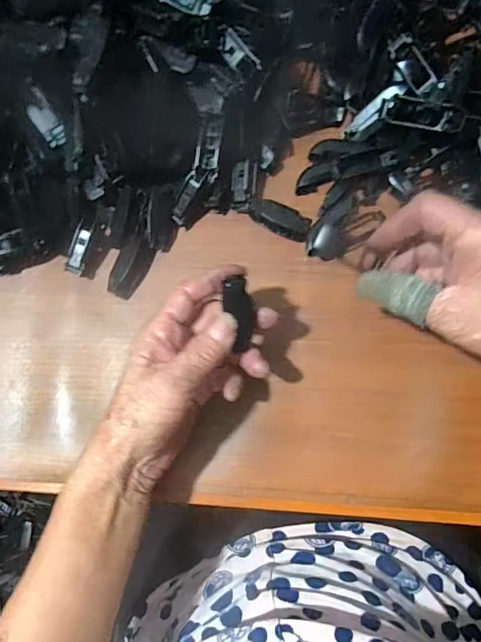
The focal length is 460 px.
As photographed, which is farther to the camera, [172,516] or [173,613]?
[172,516]

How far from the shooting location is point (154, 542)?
1.490 feet

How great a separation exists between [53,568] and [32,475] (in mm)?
107

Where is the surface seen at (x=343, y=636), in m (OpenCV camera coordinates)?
(0.068, 0.210, 0.291)

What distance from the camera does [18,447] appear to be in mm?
351

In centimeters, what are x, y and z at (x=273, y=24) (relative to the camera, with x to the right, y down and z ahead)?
(2.4, -22.4, 38.1)

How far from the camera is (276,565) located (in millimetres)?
377

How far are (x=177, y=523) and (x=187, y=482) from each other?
150 millimetres

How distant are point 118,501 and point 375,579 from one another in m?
0.24

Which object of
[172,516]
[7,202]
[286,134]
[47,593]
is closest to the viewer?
[47,593]

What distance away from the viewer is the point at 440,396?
35.8 cm

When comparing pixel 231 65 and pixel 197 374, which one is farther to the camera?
pixel 231 65

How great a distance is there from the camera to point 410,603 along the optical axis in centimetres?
36.0

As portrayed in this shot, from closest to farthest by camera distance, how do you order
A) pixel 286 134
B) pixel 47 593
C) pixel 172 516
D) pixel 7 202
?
pixel 47 593
pixel 7 202
pixel 286 134
pixel 172 516

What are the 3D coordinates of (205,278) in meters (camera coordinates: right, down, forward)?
(-0.024, -0.026, 0.303)

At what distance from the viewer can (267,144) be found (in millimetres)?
376

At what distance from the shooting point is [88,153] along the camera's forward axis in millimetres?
343

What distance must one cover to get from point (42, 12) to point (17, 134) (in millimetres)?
76

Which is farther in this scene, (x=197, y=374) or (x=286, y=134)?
(x=286, y=134)

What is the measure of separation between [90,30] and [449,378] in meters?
0.35

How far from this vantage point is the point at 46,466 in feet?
1.15

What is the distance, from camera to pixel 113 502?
0.887ft

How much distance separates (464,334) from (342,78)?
243mm
